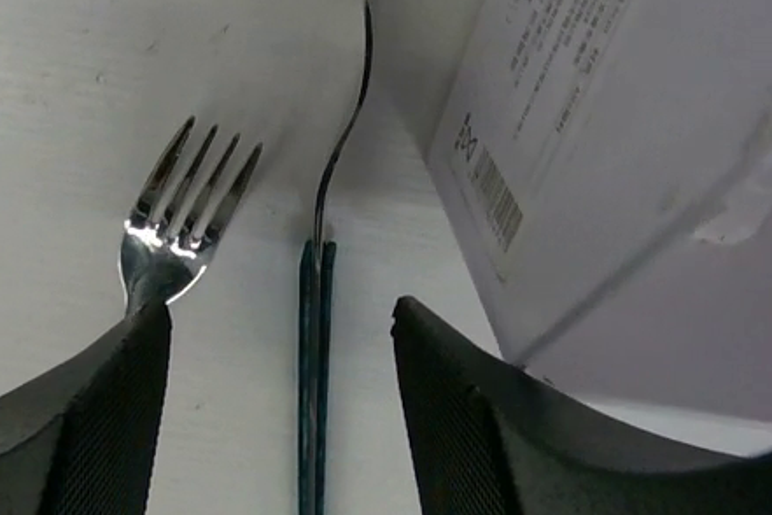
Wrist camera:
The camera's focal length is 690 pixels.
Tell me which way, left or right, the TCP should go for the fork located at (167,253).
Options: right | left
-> left
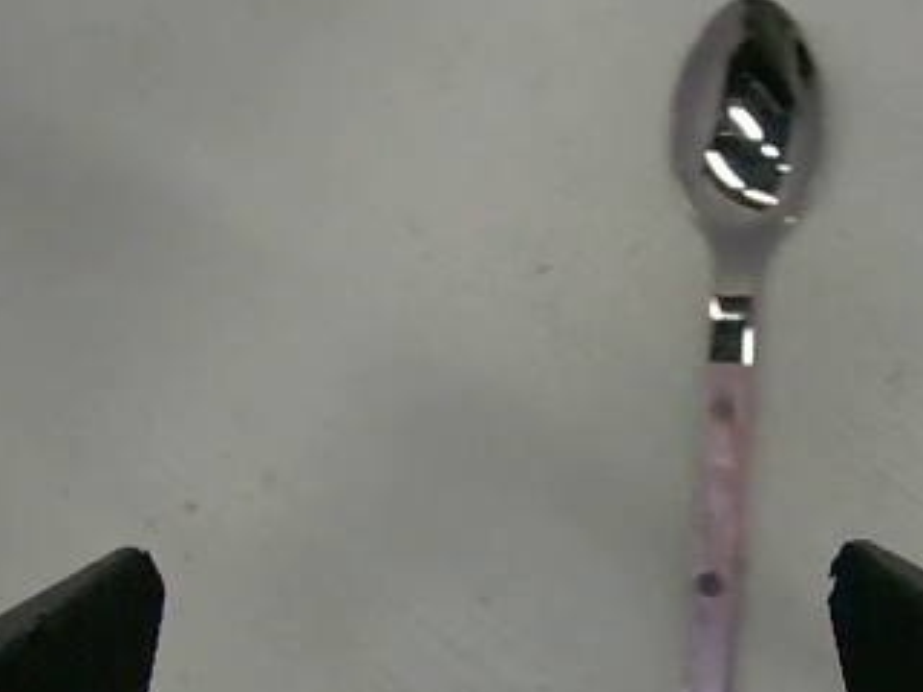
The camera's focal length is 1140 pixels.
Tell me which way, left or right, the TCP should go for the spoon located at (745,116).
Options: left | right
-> right
